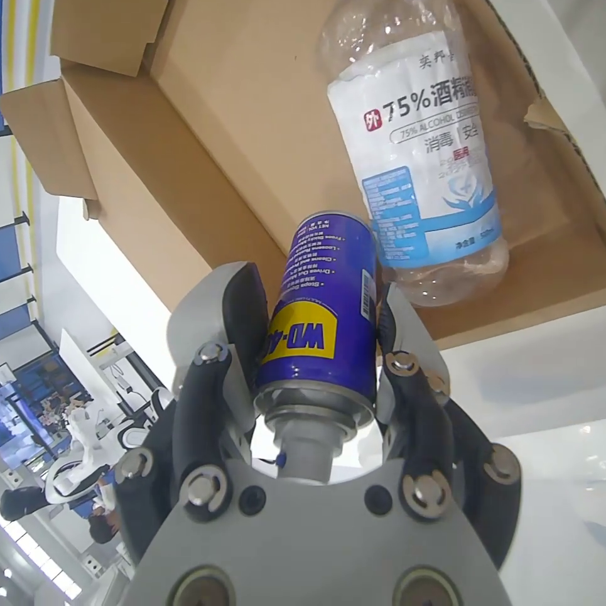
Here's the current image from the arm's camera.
<question>From this photo, how wide is the can? I need it in centimetres.</question>
<answer>about 3.9 centimeters</answer>
<question>How far from the can at 323,335 is the bottle at 392,47? I need it in centimetres.</question>
<answer>about 11.4 centimeters</answer>
